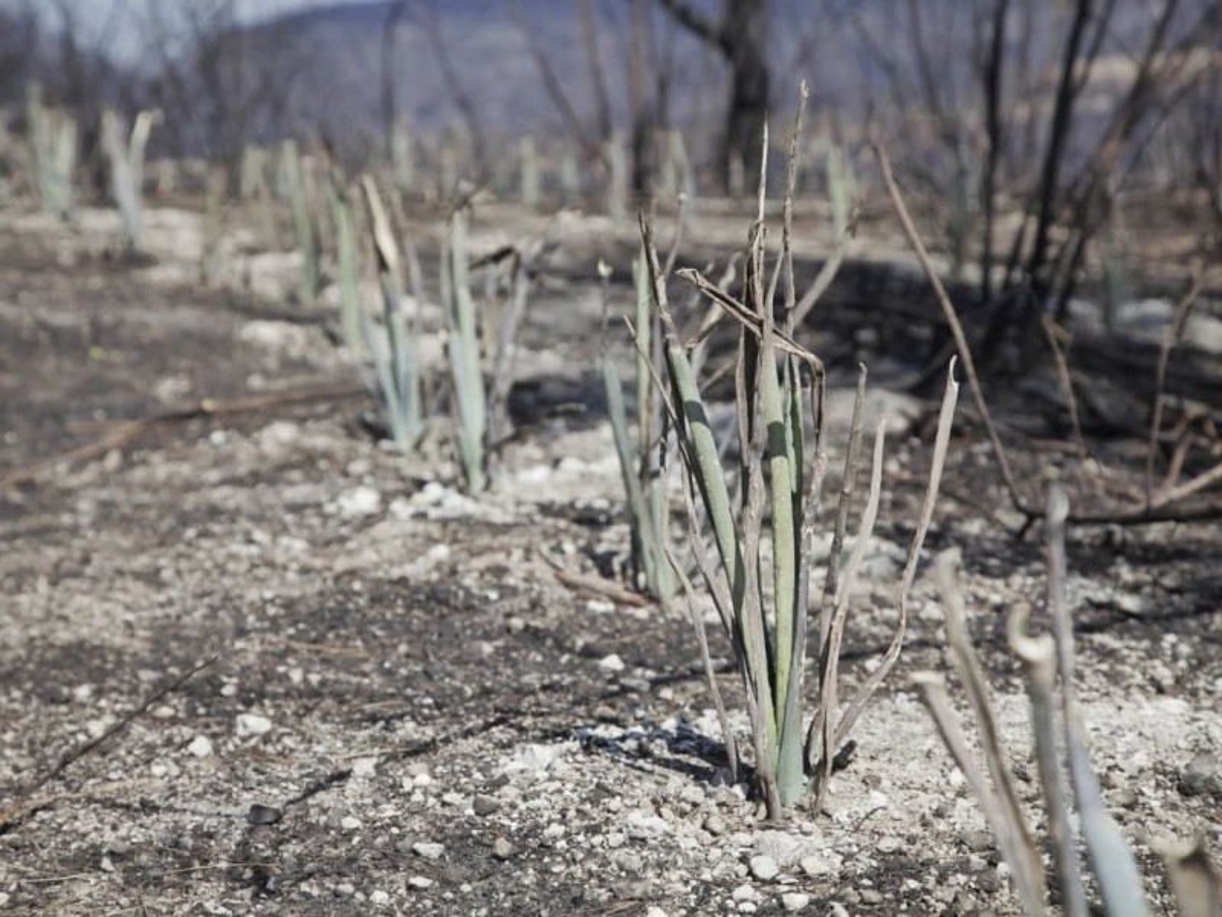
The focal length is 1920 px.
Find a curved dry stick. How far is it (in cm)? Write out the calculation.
Pixel: (956, 333)
Opposite edges: (877, 147), (1027, 517)
Apparent size = sqrt((1027 - 877)^2 + (517 - 147)^2) = 399 px
True size: about 65.0 cm
Depth = focal length * true size / apparent size = 1920 * 65.0 / 399 = 312.8 cm
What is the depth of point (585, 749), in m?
3.00
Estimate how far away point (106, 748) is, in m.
3.08
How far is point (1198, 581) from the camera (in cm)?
367.8
